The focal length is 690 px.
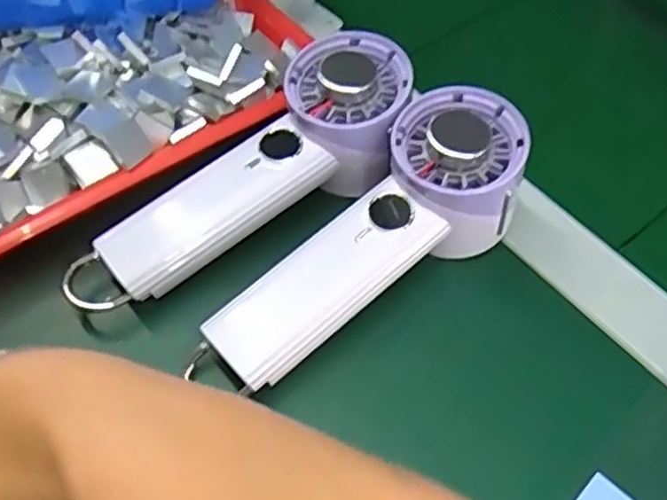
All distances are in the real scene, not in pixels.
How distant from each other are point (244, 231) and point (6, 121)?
137mm

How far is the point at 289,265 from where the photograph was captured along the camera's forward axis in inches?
12.59

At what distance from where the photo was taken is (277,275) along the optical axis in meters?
0.318

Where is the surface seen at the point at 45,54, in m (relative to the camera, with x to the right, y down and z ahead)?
(-0.146, -0.099, 0.358)

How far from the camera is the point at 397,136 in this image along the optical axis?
0.330 meters

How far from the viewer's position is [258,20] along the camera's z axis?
1.407ft

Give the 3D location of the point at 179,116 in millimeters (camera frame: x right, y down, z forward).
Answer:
(-80, -70, 366)

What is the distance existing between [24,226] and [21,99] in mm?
68

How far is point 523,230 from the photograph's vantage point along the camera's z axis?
0.363 m

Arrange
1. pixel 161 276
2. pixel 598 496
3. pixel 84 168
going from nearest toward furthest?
pixel 598 496 < pixel 161 276 < pixel 84 168

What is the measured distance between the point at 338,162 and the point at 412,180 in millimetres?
47

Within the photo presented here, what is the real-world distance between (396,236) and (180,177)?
112 mm

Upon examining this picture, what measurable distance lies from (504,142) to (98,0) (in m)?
0.234

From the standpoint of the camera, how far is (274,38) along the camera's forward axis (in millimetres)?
437

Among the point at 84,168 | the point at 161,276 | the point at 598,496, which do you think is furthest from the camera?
the point at 84,168

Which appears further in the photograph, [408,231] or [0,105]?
[0,105]

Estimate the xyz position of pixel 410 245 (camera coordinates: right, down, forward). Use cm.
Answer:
(3.5, -0.2, 31.8)

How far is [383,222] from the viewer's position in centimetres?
32.2

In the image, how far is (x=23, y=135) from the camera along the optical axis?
0.359 m

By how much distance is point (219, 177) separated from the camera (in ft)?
1.128

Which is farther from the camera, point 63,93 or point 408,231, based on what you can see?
point 63,93

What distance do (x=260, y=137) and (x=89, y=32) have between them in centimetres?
11.0
